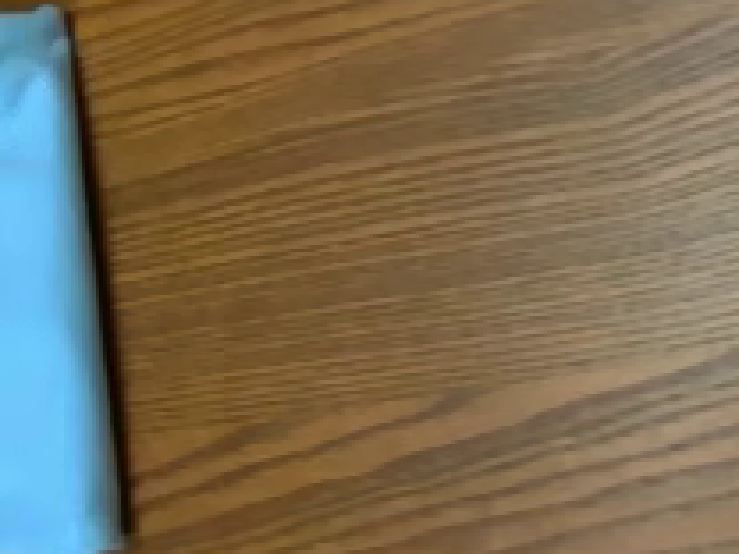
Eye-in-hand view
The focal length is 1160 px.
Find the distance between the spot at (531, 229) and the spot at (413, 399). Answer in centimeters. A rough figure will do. 6 centimeters
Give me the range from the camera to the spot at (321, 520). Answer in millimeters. 374 millimeters
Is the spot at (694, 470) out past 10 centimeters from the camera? Yep
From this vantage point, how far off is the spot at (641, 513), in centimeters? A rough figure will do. 33 centimeters
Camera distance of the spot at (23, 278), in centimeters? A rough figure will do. 40 centimeters
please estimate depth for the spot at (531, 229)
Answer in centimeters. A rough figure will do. 34 centimeters
